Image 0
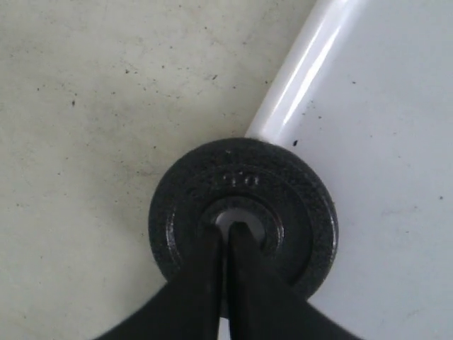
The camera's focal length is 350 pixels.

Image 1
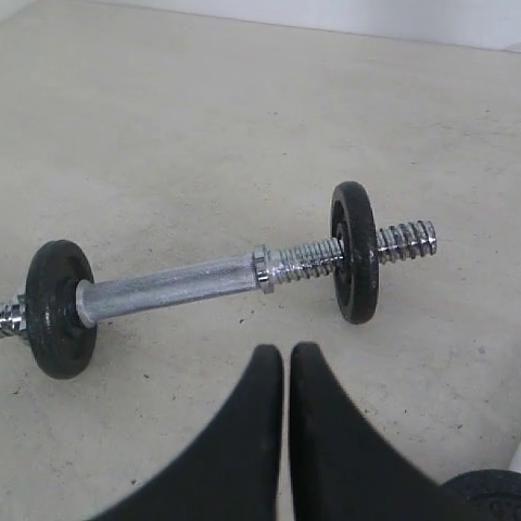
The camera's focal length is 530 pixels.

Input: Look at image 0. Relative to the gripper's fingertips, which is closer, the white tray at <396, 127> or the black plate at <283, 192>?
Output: the black plate
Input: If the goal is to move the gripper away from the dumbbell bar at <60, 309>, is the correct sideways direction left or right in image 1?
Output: right
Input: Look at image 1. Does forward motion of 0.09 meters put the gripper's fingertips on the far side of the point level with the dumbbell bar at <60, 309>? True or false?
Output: false
